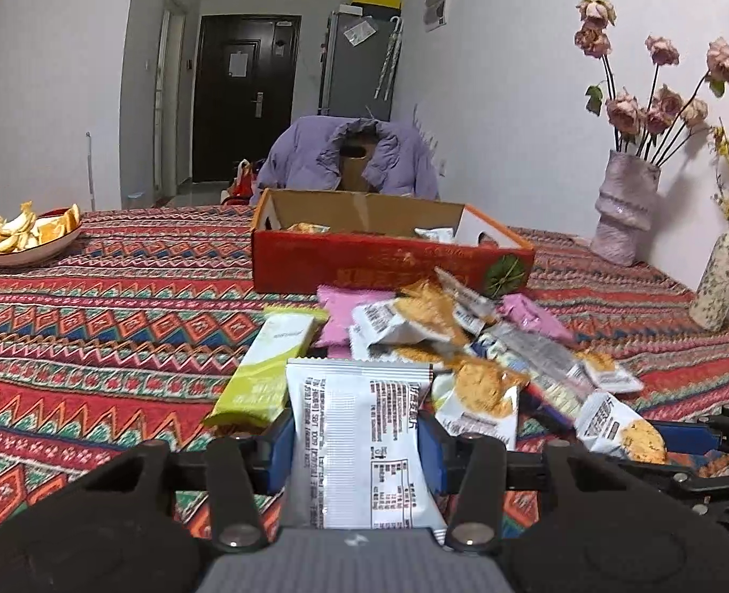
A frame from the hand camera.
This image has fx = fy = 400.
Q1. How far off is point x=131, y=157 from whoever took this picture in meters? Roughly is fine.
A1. 2.5

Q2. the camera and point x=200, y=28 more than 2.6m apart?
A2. Yep

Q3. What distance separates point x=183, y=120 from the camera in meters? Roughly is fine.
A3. 3.9

